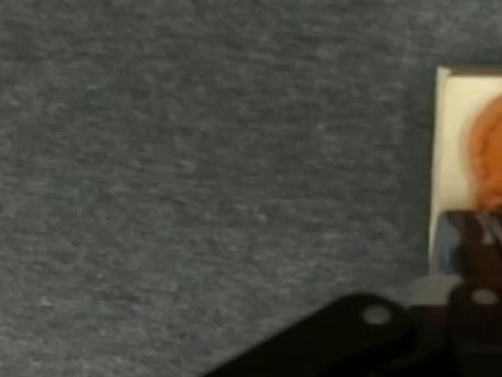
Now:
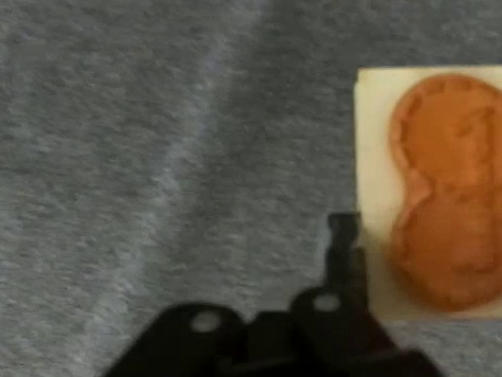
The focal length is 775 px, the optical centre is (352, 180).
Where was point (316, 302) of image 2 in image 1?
on the gripper
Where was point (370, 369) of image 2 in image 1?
on the gripper
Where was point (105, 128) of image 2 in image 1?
out of view
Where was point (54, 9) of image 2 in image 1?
out of view
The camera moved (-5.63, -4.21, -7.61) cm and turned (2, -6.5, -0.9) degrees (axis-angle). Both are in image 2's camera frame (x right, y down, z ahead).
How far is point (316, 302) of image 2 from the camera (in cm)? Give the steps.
Same point in image 1: it moves with the camera, so can't triangulate
Estimated depth ~ 12.6 cm
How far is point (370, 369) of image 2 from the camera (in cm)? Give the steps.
Same point in image 1: it moves with the camera, so can't triangulate
Estimated depth ~ 10.0 cm
